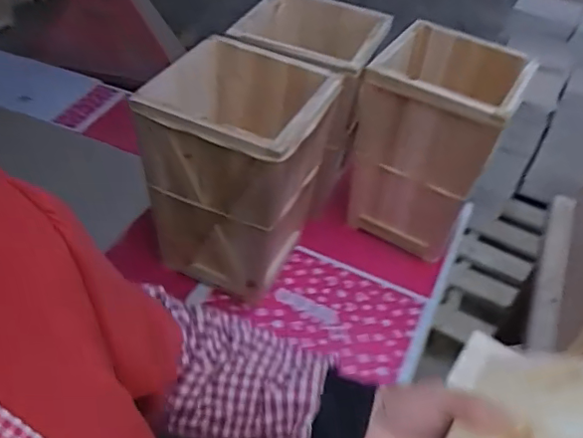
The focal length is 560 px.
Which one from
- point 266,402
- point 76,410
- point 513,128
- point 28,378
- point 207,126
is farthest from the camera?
point 513,128

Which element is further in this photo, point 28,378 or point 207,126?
point 207,126

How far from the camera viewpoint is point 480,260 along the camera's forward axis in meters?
1.684

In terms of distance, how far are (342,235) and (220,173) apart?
405 mm

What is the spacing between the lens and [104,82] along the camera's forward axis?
2.087 meters

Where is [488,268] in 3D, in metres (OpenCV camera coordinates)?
(0.589, 0.147, 1.682)

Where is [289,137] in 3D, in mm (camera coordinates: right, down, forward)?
(-3, -113, 788)

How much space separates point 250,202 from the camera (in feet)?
2.775

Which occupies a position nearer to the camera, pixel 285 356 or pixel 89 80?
pixel 285 356

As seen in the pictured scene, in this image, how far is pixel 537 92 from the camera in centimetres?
138.8

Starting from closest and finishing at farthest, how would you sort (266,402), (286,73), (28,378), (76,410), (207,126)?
1. (28,378)
2. (76,410)
3. (266,402)
4. (207,126)
5. (286,73)

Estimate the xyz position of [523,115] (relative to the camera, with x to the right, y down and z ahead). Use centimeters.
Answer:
(59.5, -26.4, 144.3)

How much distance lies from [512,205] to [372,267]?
30.17 inches

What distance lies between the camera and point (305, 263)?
113.4cm

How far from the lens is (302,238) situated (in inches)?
45.54

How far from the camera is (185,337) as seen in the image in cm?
43.8

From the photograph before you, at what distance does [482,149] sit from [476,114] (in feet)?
0.225

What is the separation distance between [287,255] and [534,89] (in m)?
0.761

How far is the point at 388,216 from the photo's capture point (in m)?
1.119

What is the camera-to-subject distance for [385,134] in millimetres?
1017

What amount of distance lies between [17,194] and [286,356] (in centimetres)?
28.2

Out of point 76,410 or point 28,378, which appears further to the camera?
point 76,410

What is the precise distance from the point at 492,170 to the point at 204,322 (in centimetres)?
131.6
